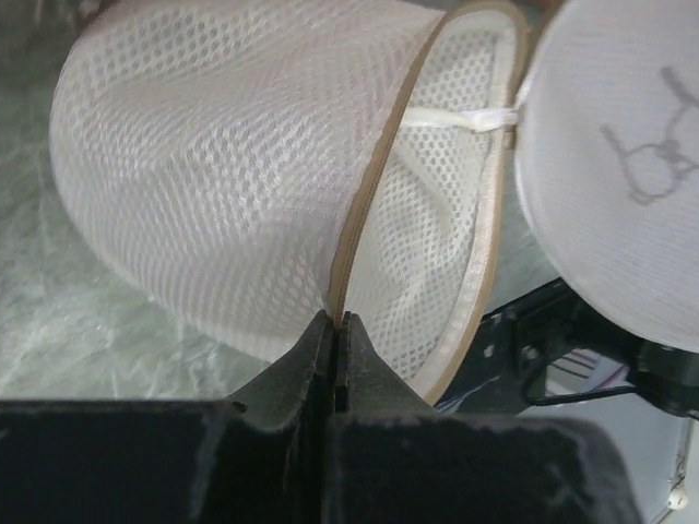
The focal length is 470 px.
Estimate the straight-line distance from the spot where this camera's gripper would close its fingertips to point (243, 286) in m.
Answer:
0.033

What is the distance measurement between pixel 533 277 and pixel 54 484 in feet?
1.451

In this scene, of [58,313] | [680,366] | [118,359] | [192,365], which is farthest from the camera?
[680,366]

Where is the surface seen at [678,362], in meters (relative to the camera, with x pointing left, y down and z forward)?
(-0.259, 0.079, 0.360)

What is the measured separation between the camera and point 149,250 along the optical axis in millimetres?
168

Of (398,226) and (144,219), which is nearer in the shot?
(144,219)

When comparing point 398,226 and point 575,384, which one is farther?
point 575,384

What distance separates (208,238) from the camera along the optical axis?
0.152 meters

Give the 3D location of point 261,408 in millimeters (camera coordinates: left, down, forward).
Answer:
(14, 24, 76)

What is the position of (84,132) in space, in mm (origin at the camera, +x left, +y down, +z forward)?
(99, -48, 177)

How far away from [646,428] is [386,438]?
0.787m

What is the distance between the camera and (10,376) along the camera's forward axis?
0.234m

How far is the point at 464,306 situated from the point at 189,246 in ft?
0.437

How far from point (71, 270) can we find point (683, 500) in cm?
103.8

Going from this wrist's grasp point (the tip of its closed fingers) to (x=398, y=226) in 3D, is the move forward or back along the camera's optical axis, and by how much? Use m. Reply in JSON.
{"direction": "forward", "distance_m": 0.071}

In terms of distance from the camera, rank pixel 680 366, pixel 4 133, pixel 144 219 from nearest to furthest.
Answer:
pixel 144 219 → pixel 4 133 → pixel 680 366

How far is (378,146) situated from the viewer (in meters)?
0.126

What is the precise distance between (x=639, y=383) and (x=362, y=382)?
0.399 m

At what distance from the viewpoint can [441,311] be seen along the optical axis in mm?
223

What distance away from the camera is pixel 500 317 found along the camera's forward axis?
418mm

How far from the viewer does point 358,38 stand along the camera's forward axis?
14.2cm

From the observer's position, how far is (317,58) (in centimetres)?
14.2

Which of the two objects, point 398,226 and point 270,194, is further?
point 398,226

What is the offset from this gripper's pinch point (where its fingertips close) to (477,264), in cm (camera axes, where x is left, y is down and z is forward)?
(-6.7, -1.7, 8.5)

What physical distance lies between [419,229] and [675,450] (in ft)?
2.572

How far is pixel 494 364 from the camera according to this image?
1.406 ft

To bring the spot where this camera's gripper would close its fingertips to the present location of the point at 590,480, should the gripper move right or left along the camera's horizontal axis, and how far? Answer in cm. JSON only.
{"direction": "right", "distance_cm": 1.9}
